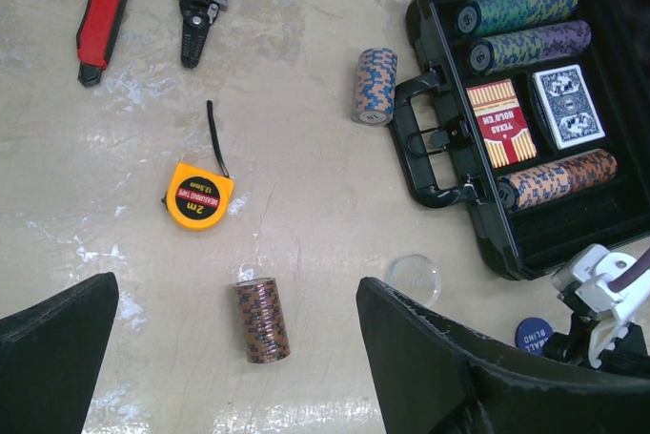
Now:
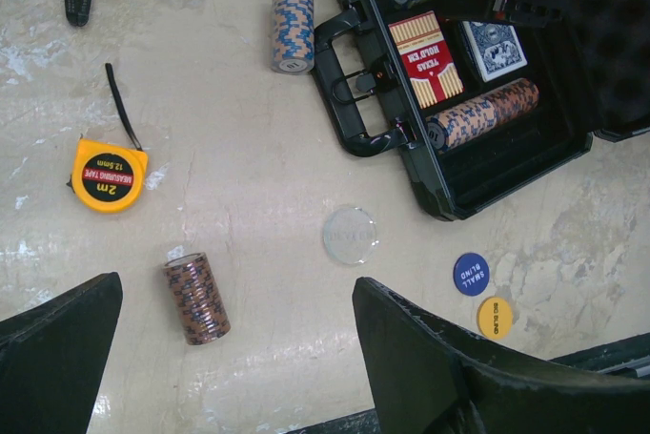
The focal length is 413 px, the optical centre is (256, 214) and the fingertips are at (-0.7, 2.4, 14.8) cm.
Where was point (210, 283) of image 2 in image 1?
[276, 306]
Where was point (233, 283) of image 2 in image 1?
[295, 312]
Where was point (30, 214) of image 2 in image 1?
[125, 222]
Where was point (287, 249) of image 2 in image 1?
[350, 286]
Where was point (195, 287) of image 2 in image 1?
[262, 308]
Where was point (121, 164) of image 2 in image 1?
[210, 188]
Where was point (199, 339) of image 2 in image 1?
[261, 357]
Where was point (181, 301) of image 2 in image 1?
[248, 319]
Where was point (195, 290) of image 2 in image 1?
[261, 311]
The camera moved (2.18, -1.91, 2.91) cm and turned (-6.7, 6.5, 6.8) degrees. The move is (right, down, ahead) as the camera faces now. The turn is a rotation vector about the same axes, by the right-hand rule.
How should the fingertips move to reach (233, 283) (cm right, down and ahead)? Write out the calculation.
Same point in image 1: (295, 312)
Lens distortion: small
Corrected for the turn = (295, 312) rotated by (6.7, -6.5, -6.8) degrees = (256, 259)
Shift in y = 259 − 283 = -24 px
Pixels from centre = 259 − 214 = 45 px
Depth = (focal length × move down − pixels from centre × move ahead) / shift = (413 × (-1.91) − 45 × 2.91) / (-24) = (-788.83 − 130.95) / (-24) = -919.78 / (-24) = 38.3 cm
Right of the camera = (x − centre x) × depth / focal length = (233 − 256) × 38.3 / 413 = -2.1 cm
Down from the camera = (y − centre y) × depth / focal length = (283 − 214) × 38.3 / 413 = 6.4 cm
Offset = (right, down, depth) − fingertips = (-2.1, 6.4, 38.3) − (-0.7, 2.4, 14.8) = (-1.4, 4.0, 23.5) cm
Between the fingers? no
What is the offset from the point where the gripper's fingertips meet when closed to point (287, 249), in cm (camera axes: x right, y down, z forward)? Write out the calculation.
Same point in image 1: (350, 286)
Lens distortion: small
Corrected for the turn = (350, 286) rotated by (6.7, -6.5, -6.8) degrees = (306, 228)
Shift in y = 228 − 249 = -21 px
Pixels from centre = 228 − 214 = 14 px
Depth = (focal length × move down − pixels from centre × move ahead) / shift = (413 × (-1.91) − 14 × 2.91) / (-21) = (-788.83 − 40.74) / (-21) = -829.57 / (-21) = 39.5 cm
Right of the camera = (x − centre x) × depth / focal length = (287 − 256) × 39.5 / 413 = 3.0 cm
Down from the camera = (y − centre y) × depth / focal length = (249 − 214) × 39.5 / 413 = 3.3 cm
Offset = (right, down, depth) − fingertips = (3.0, 3.3, 39.5) − (-0.7, 2.4, 14.8) = (3.7, 0.9, 24.7) cm
Between the fingers? no
